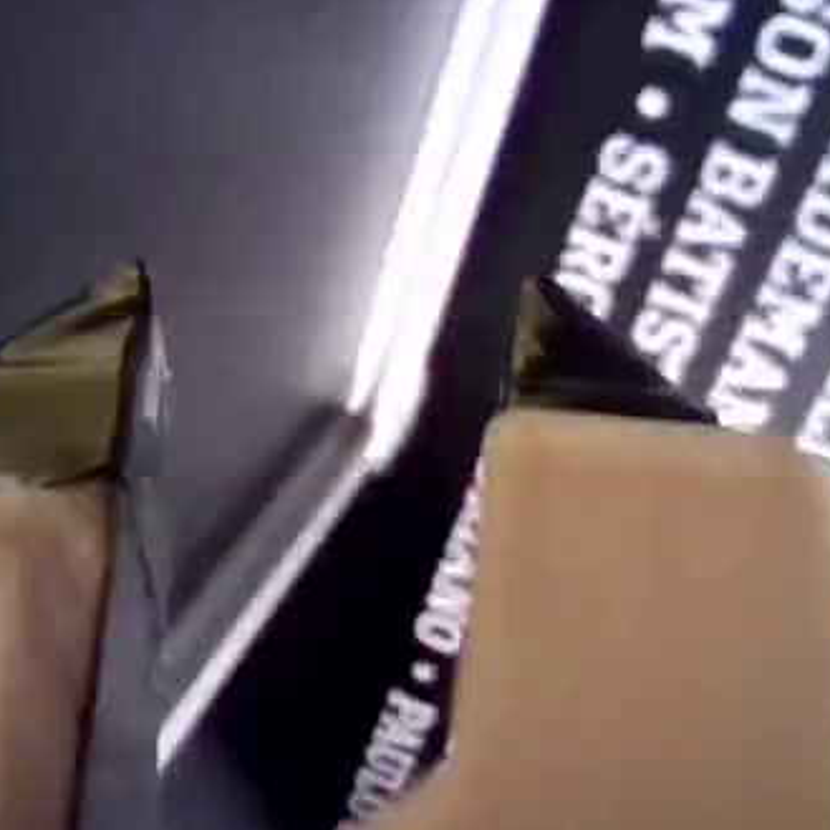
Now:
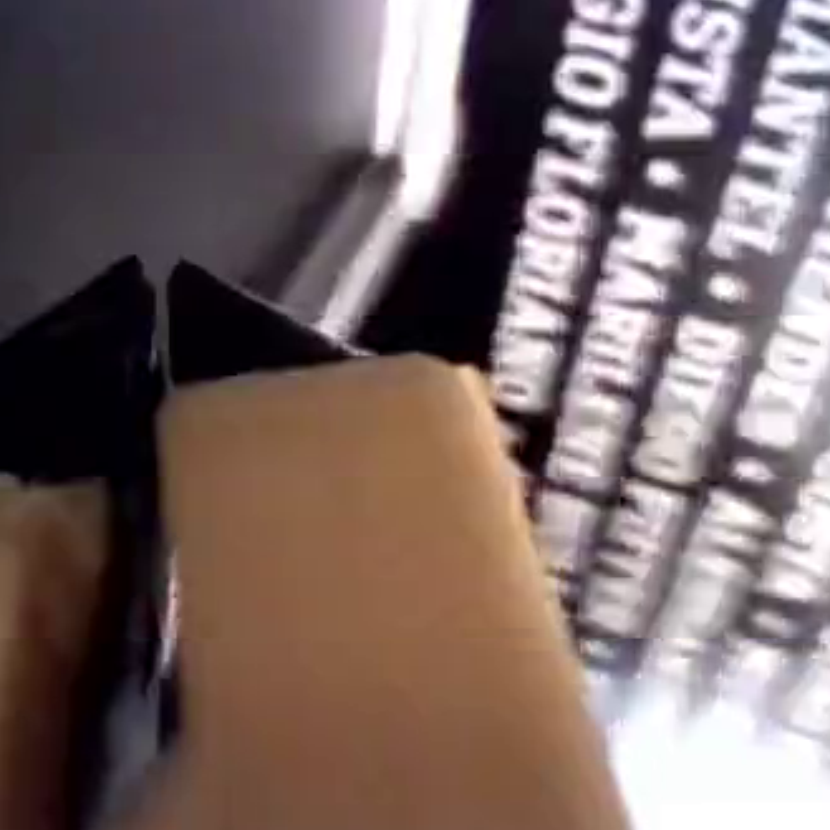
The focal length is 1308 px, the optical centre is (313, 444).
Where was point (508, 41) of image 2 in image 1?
[482, 318]
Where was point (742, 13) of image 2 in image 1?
[698, 328]
